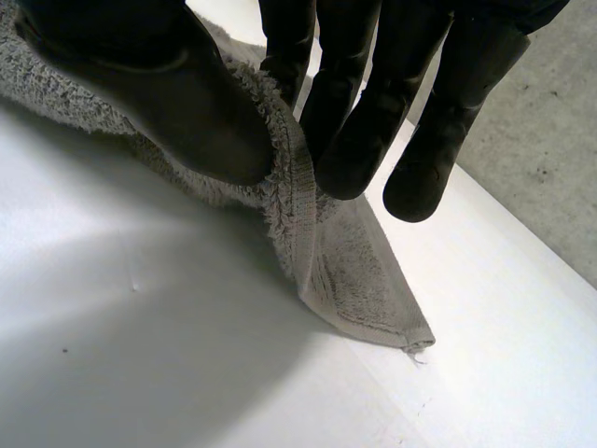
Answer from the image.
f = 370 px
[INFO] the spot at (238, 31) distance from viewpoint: 52.1 centimeters
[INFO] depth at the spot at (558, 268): 52.2 centimeters
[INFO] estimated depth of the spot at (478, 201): 55.1 centimeters
